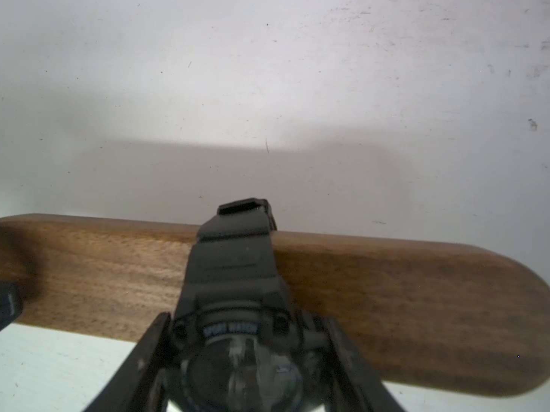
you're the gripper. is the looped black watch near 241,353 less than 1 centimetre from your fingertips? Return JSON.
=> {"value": false}
